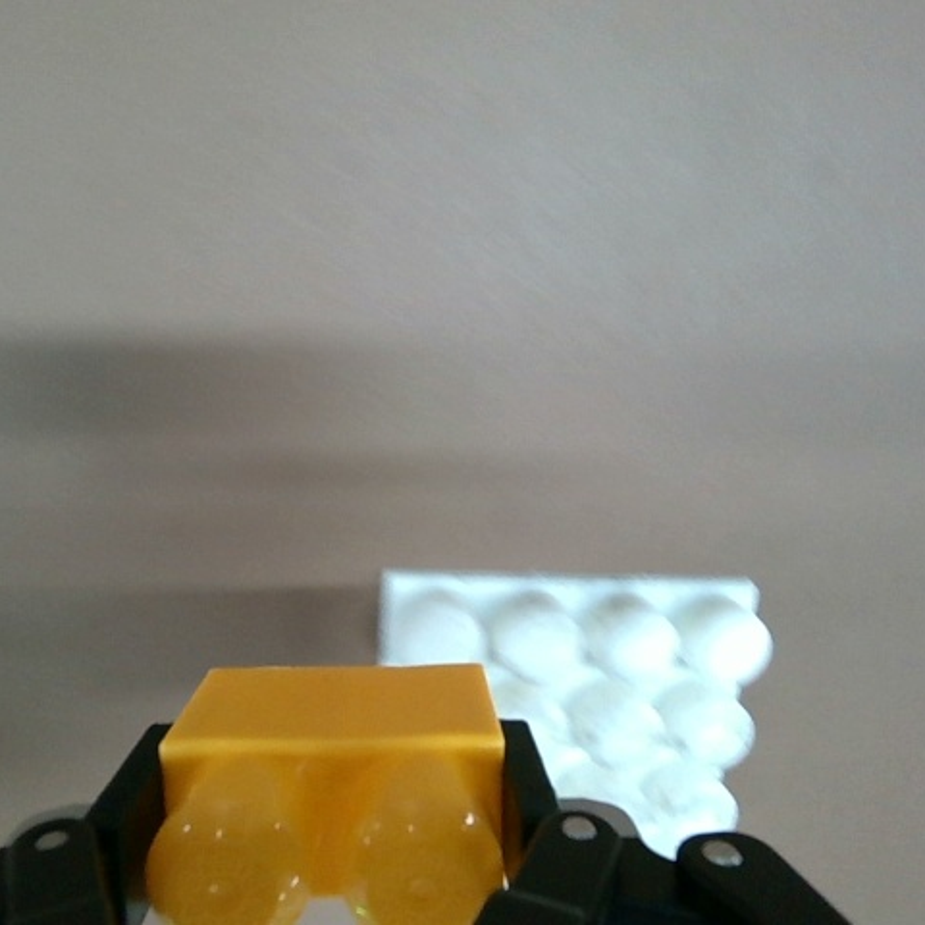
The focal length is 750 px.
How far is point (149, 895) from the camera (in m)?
0.119
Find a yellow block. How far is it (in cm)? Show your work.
Location: (318, 781)
Edges: (166, 794), (500, 794)
Size in pixels = 500 - 166 = 334 px
Real size: about 5.9 cm
Depth = focal length * real size / size in pixels = 750 * 5.9 / 334 = 13.2 cm
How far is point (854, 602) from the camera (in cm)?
26.7
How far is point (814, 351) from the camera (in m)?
0.241
